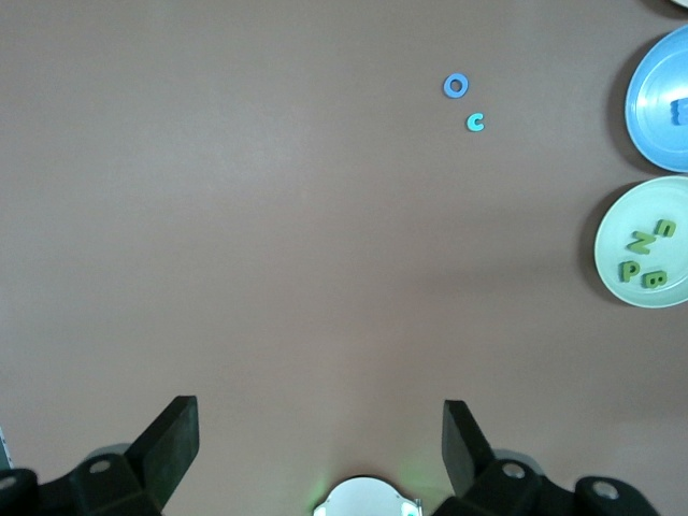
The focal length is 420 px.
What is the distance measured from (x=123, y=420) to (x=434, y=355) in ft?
1.873

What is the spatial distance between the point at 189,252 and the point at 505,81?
21.68 inches

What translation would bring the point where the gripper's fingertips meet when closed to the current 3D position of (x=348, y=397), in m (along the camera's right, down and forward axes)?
(0.013, 0.170, 0.554)

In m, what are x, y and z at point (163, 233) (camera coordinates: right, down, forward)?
(-0.297, -0.047, 0.673)

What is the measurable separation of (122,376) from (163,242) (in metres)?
0.261

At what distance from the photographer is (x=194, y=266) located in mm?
682

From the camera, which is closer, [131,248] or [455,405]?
[455,405]

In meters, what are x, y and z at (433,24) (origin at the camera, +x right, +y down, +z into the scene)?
(0.123, -0.340, 0.589)

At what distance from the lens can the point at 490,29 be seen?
0.587 metres

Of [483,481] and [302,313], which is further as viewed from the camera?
[302,313]

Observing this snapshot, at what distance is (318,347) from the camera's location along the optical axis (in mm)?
702

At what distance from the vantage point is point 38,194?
0.668m

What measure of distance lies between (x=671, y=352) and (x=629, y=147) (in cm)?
34.1

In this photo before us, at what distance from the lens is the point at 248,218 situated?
0.661 meters

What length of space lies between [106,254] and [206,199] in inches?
7.76

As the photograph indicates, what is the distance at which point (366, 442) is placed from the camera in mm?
736

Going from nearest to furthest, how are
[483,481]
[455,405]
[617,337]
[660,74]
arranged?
[483,481], [455,405], [660,74], [617,337]

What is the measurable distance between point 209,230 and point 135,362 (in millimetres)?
276

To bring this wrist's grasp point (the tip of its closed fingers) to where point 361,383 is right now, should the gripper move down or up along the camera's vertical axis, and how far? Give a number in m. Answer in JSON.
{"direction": "down", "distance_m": 0.144}

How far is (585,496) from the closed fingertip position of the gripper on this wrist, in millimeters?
95

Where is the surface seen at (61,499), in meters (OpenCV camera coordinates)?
(-0.069, 0.057, 0.100)

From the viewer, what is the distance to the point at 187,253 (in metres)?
0.678

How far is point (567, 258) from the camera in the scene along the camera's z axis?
650 millimetres

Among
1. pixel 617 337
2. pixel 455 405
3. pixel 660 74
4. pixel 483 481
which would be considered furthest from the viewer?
pixel 617 337

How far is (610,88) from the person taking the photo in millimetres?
596

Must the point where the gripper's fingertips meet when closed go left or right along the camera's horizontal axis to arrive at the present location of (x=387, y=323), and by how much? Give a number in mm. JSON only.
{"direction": "right", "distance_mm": 76}

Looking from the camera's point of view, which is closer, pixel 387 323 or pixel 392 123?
pixel 392 123
